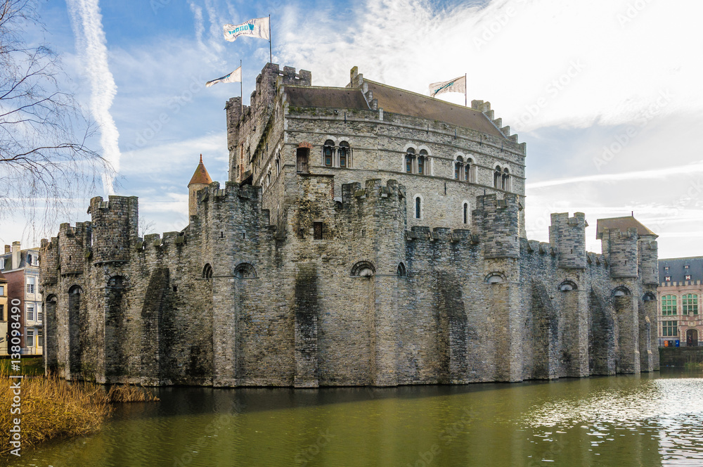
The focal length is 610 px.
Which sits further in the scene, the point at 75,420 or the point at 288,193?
the point at 288,193

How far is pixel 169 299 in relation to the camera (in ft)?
96.3

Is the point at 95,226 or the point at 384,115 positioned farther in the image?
the point at 384,115

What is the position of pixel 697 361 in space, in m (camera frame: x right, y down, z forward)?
(31.00, 11.45, 54.94)

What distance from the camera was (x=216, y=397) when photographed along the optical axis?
953 inches

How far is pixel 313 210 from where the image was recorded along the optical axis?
2861 centimetres

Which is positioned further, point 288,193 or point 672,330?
point 672,330

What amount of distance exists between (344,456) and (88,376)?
22397 mm

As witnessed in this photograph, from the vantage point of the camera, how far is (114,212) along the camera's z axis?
3136cm

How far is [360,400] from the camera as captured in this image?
75.4 feet

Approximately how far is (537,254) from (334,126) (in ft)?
45.9

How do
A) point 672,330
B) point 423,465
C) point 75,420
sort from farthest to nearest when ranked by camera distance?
point 672,330
point 75,420
point 423,465

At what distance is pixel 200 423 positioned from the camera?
1866cm

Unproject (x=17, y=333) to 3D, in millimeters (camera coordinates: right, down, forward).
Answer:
(-7297, 2171, 13367)

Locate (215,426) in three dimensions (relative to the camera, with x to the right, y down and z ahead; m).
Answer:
(-4.01, 5.68, 18.03)

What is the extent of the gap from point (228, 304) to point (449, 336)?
1015 cm

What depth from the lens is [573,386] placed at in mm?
29312

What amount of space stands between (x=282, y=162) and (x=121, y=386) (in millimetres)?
15500

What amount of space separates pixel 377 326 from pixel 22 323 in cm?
3999

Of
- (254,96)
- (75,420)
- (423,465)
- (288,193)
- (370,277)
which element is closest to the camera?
(423,465)

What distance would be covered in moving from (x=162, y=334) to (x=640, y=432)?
2040 cm

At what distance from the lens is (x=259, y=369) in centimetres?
2727

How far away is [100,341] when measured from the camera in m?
30.7
